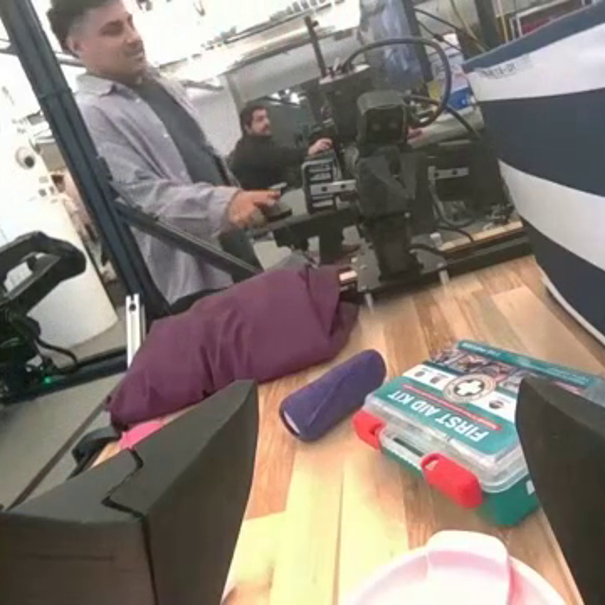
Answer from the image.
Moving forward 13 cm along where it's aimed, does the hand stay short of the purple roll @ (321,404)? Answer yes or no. yes
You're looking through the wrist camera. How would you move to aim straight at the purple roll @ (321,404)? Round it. Needs 2 cm left and 19 cm down to point at the purple roll @ (321,404).
